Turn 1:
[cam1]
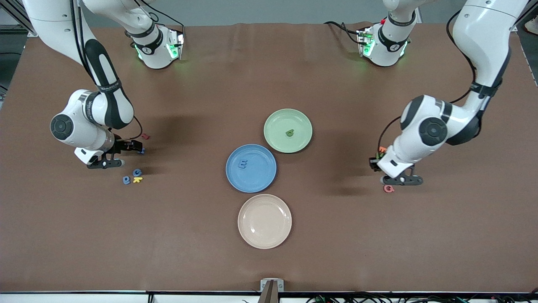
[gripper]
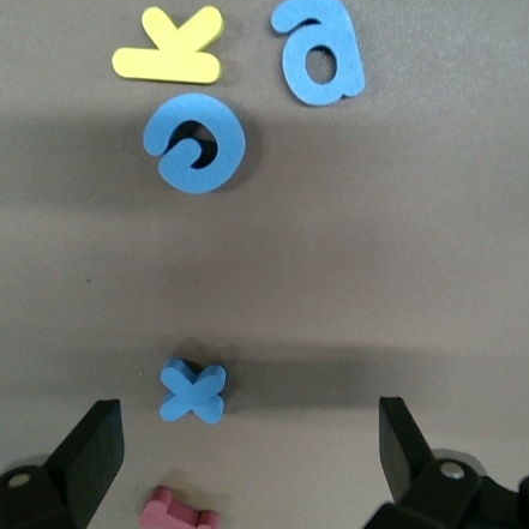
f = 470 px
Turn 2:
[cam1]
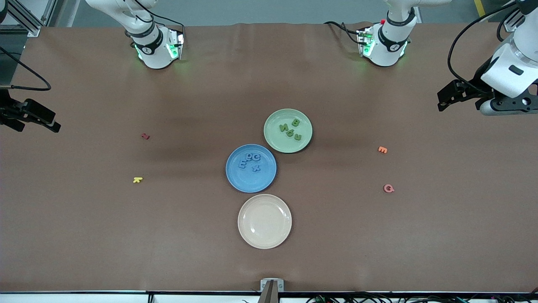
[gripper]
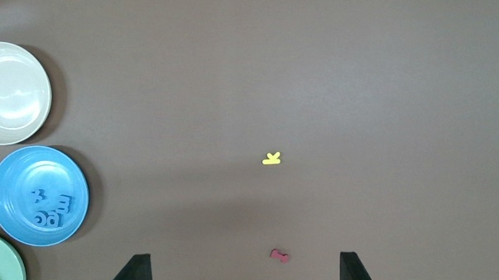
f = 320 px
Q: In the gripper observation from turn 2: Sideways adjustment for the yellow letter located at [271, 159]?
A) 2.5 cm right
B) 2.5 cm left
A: A)
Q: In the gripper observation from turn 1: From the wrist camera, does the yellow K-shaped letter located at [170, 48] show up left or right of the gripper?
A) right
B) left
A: B)
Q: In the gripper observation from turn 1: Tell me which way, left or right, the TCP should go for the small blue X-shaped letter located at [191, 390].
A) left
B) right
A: A)
